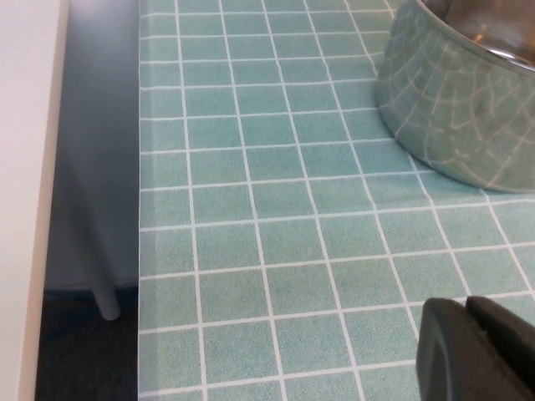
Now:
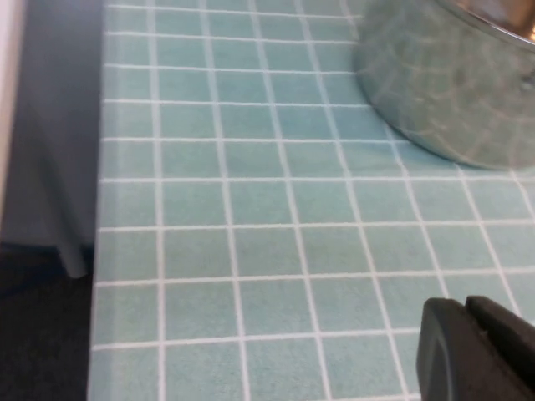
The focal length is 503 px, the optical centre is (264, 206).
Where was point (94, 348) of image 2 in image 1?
[141, 396]
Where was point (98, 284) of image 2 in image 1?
[141, 332]
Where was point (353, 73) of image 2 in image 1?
[375, 109]
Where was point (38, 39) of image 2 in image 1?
[76, 95]
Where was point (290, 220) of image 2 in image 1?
[321, 257]
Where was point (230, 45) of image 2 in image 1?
[254, 91]
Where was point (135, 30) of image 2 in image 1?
[165, 85]
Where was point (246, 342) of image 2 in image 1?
[285, 381]
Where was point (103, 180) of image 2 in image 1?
[142, 230]
